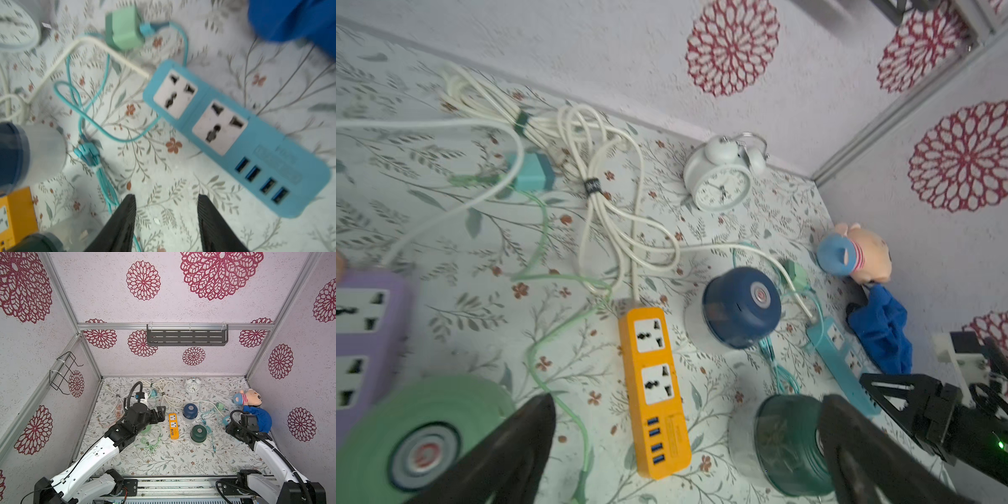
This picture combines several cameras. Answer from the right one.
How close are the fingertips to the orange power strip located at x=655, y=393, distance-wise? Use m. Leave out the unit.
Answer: 0.224
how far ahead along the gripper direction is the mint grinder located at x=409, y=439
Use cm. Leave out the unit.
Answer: 2.6
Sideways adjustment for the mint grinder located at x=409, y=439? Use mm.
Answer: 147 to the left
